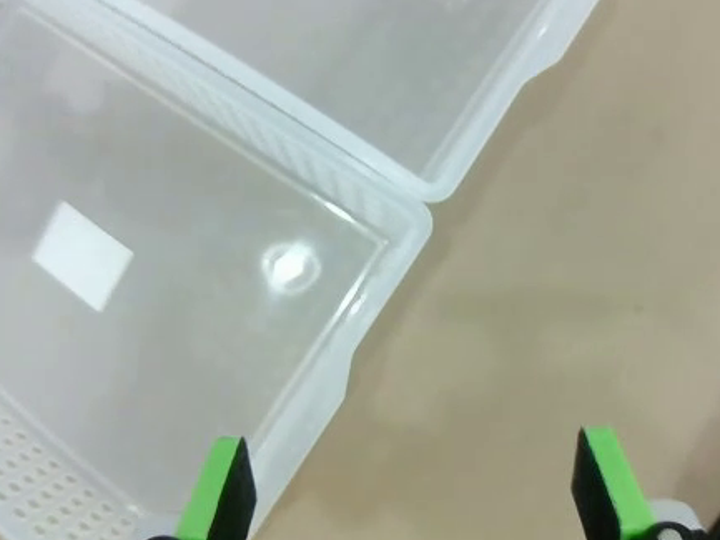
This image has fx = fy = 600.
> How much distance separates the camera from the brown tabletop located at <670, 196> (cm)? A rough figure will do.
about 27 cm
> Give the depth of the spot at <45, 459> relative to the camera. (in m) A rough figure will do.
about 0.27 m
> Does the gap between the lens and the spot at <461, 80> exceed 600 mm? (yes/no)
no
